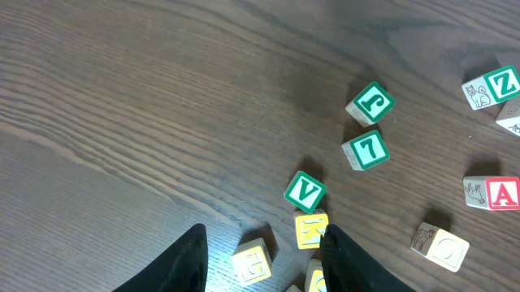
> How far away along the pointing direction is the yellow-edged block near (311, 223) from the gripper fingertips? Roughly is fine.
12 cm.
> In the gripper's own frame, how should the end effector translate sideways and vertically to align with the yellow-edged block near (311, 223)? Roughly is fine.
Right by 5 cm and down by 10 cm.
